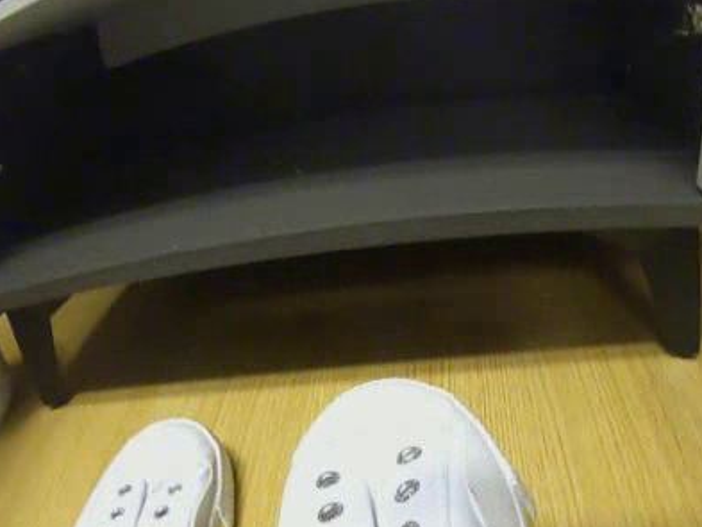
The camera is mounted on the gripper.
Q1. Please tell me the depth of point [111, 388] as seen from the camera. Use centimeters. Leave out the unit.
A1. 42.6

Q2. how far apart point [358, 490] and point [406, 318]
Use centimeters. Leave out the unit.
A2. 25.2

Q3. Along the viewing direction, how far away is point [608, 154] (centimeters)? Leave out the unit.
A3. 29.9

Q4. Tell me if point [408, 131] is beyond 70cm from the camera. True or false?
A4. False

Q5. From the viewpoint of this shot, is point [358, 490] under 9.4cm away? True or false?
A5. False

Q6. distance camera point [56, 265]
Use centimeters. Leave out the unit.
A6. 33.1

